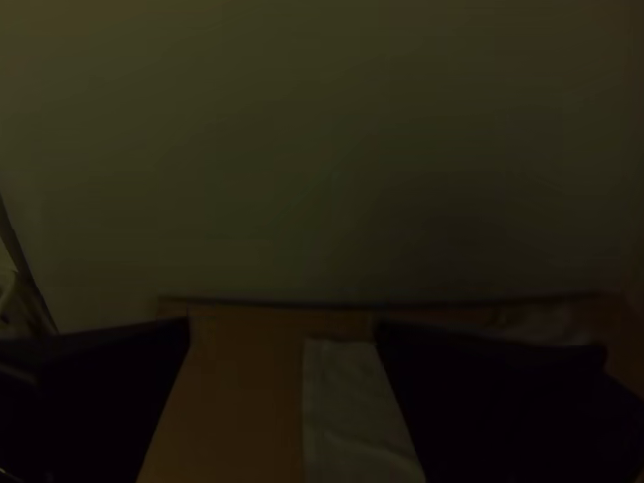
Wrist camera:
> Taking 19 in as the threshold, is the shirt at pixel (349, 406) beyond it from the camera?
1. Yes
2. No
2
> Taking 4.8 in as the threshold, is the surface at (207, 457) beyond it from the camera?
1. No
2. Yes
2
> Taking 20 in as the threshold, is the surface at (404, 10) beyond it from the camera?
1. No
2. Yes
1
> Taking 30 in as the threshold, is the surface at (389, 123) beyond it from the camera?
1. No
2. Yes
1
